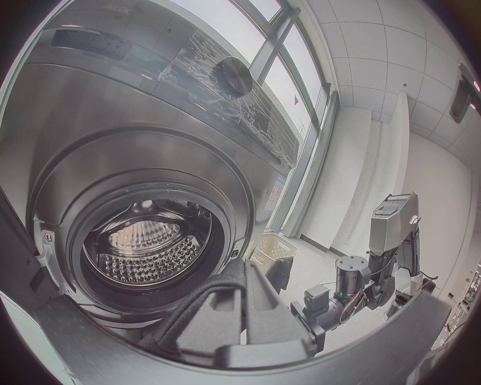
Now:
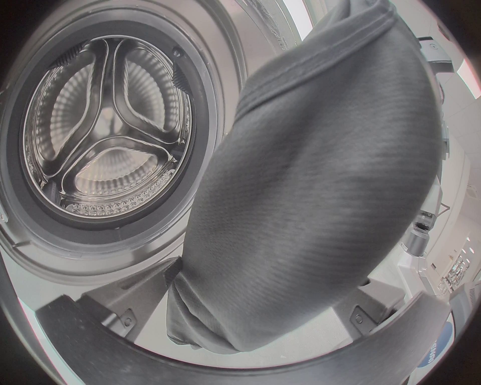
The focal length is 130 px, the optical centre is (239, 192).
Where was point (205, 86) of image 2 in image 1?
[221, 222]
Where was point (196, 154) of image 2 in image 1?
[213, 253]
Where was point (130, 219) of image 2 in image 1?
[161, 289]
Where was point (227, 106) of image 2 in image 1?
[237, 225]
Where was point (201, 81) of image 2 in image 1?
[219, 220]
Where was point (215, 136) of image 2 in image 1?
[227, 245]
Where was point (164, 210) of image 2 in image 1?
[187, 287]
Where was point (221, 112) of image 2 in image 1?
[232, 230]
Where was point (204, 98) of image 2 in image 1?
[220, 227]
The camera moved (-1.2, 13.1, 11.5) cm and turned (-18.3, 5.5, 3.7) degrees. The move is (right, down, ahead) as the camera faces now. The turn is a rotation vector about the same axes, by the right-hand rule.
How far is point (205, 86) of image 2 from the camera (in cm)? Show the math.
Same point in image 1: (221, 222)
Lens distortion: too large to triangulate
Estimated depth ≈ 14.9 cm
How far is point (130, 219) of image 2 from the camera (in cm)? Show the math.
Same point in image 1: (161, 289)
Lens distortion: too large to triangulate
Estimated depth ≈ 20.3 cm
